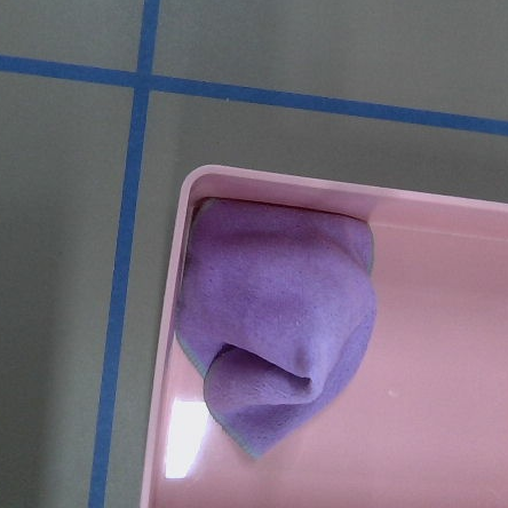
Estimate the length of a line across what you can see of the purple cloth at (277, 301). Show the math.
Actual size ≈ 15.9 cm
Edge pixels: (253, 455), (292, 209)
Apparent size = √((292 − 253)² + (455 − 209)²) = 249 px
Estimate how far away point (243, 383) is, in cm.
29.9
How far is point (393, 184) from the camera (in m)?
0.36
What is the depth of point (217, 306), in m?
0.29
